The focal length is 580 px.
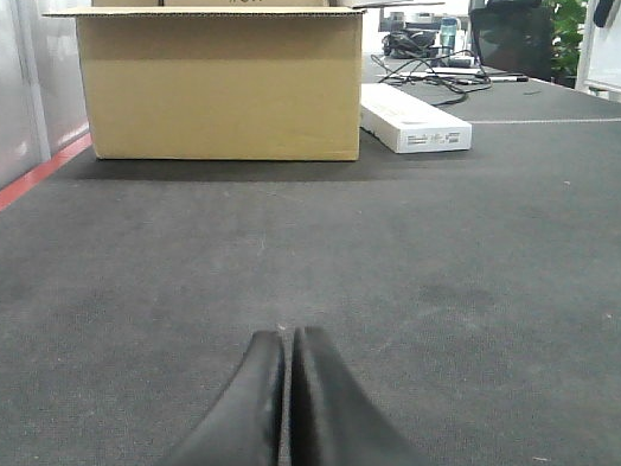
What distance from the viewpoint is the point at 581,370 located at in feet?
1.425

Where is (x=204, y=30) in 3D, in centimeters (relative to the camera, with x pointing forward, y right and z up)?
(89.5, -16.3, 31.3)

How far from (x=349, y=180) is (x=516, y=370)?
494 millimetres

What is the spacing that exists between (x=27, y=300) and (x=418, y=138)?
2.345 ft

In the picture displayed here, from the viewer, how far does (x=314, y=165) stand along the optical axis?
967 mm

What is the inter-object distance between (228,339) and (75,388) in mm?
117

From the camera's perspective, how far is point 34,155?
1.019 metres

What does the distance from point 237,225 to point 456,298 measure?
0.284m

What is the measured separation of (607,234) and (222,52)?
598 mm

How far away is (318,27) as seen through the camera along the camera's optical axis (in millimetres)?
896

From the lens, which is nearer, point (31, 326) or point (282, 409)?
point (282, 409)

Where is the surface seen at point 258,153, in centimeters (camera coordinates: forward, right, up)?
(98.1, -8.7, 13.4)

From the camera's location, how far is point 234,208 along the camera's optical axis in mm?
765

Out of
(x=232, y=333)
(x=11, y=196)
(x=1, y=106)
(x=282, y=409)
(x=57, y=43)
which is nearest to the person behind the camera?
(x=282, y=409)

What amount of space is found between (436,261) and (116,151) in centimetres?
60.9

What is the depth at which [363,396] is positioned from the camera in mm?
90

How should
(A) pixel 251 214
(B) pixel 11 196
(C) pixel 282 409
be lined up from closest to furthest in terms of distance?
(C) pixel 282 409 → (A) pixel 251 214 → (B) pixel 11 196

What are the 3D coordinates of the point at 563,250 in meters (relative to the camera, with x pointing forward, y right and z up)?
(0.640, 0.269, -0.019)

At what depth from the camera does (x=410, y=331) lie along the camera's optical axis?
1.583 feet

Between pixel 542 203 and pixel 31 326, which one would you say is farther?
pixel 542 203

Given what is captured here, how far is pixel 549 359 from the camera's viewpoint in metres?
0.447

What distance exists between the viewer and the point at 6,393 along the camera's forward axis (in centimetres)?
40.1

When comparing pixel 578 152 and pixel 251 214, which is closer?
pixel 251 214
